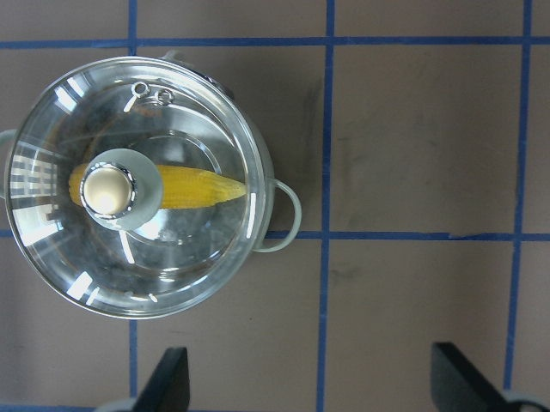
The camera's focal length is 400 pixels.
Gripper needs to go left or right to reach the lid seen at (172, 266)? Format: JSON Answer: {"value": "left"}
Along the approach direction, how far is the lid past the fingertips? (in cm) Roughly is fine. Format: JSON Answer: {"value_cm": 26}
